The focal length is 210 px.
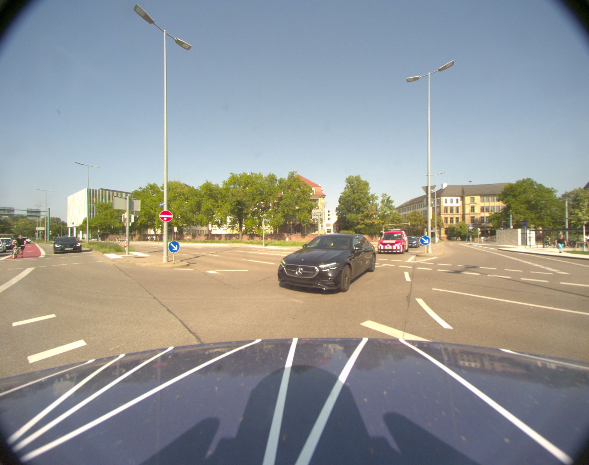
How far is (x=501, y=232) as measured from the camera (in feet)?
122

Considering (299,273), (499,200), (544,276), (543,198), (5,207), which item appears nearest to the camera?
(299,273)

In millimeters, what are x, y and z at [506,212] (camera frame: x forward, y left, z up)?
(71355, -72743, 7666)

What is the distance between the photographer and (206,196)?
182 ft

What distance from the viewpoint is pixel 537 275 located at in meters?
7.45

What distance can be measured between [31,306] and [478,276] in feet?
43.2

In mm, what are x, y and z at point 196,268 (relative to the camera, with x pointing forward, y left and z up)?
(10273, 4919, -1665)

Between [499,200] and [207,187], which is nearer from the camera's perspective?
[207,187]

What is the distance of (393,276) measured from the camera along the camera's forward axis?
24.9ft

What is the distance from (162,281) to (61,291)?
2655 mm

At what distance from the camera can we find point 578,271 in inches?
332

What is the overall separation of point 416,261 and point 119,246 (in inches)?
980

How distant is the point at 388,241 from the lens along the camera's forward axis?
15.8 m

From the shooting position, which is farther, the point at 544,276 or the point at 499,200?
the point at 499,200

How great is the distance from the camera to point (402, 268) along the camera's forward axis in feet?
29.7

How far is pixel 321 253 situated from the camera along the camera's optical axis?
21.0 feet

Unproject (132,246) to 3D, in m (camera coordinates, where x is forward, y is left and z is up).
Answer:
(19.83, 15.68, -1.14)

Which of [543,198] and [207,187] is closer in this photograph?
[207,187]

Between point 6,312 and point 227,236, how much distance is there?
5515cm

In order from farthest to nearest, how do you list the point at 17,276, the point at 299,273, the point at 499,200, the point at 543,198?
the point at 499,200, the point at 543,198, the point at 17,276, the point at 299,273

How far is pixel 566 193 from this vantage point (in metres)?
64.3

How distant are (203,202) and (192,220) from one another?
265 inches

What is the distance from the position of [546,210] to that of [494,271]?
8734 cm
